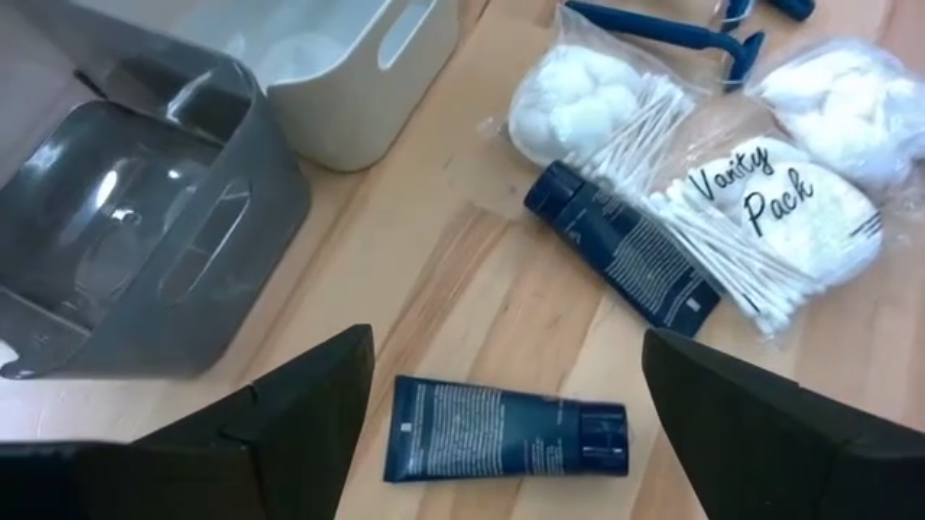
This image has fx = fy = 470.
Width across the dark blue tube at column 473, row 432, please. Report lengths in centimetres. 3.3 cm.
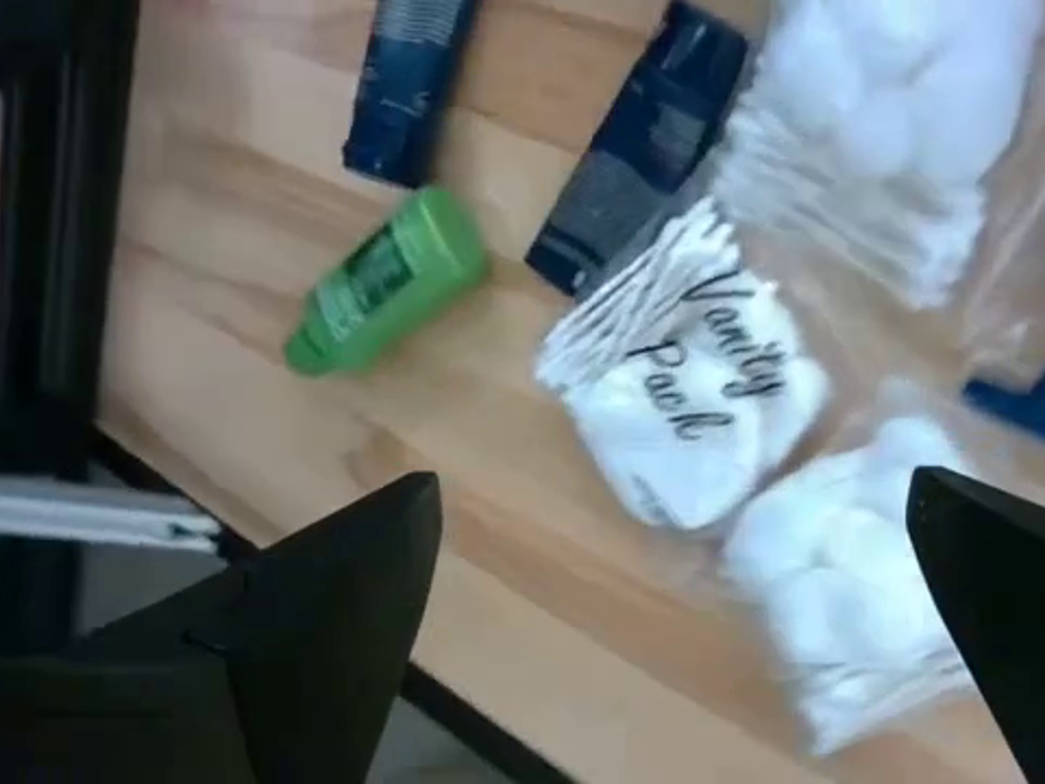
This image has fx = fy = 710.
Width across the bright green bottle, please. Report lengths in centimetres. 3.6 cm.
